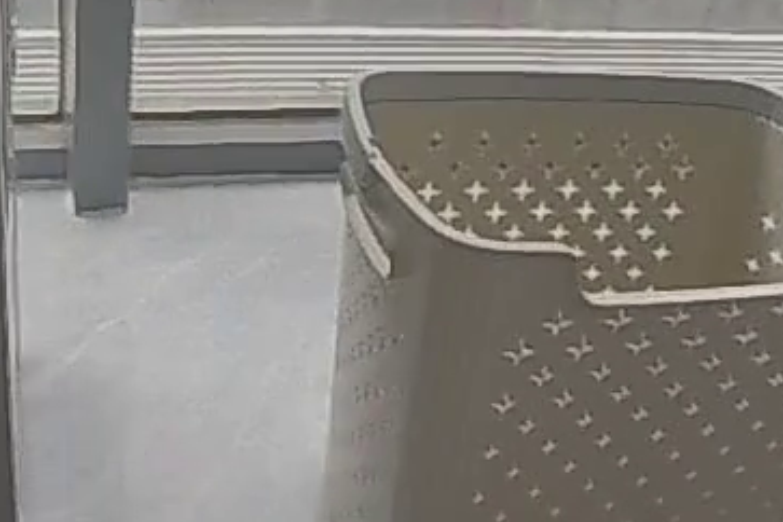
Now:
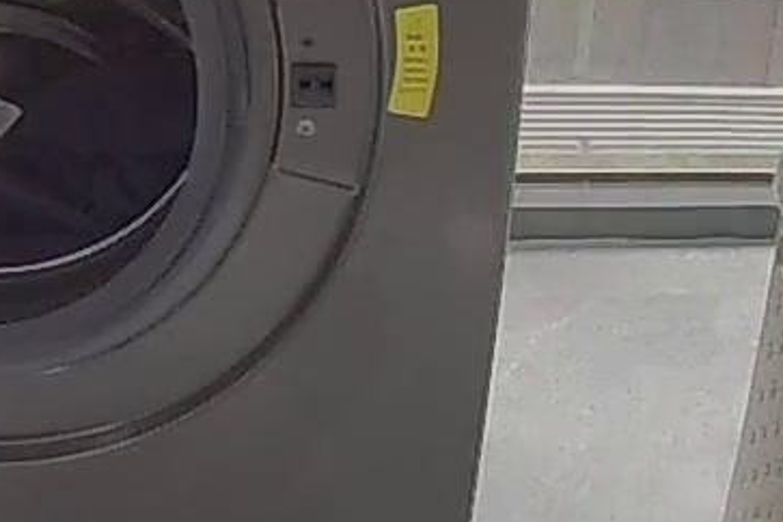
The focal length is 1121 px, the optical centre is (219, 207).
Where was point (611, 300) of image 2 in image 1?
[245, 236]
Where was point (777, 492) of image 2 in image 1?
[355, 420]
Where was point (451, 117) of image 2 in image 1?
out of view
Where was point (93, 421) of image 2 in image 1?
out of view
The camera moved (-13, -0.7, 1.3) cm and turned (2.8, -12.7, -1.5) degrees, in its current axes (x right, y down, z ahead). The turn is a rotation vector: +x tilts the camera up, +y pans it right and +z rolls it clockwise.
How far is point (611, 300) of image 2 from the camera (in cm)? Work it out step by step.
In image 1: (245, 236)
Lens distortion: too large to triangulate
Depth ≈ 122.7 cm
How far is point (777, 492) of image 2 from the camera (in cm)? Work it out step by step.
In image 1: (355, 420)
Lens distortion: too large to triangulate
Depth ≈ 73.0 cm
